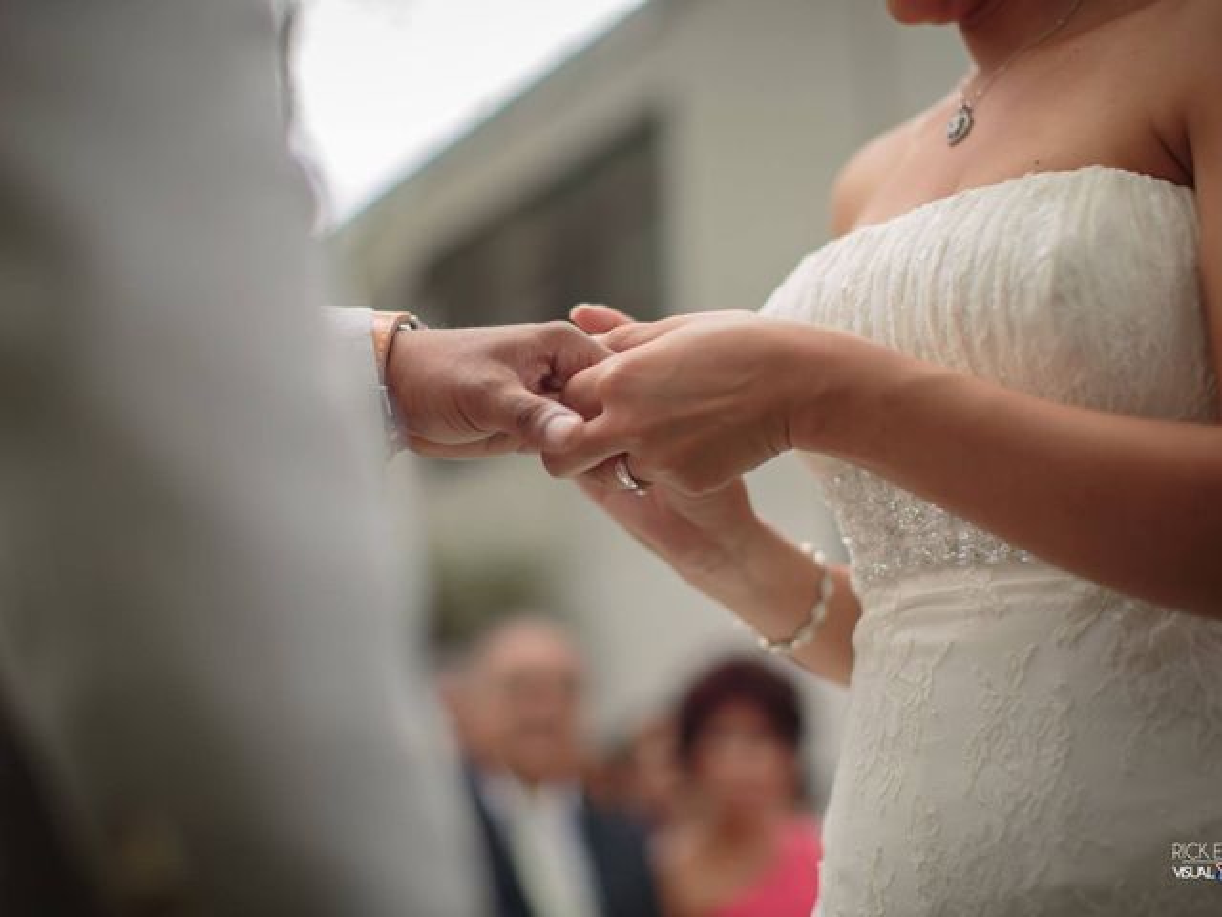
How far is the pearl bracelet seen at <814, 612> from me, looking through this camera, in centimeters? 123.6
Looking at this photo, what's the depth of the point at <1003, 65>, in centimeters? 117.7
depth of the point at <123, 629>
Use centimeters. 76.3
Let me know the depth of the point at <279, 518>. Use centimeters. 77.0
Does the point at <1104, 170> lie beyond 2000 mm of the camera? no
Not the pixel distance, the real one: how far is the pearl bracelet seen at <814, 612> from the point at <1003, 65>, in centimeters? 29.1
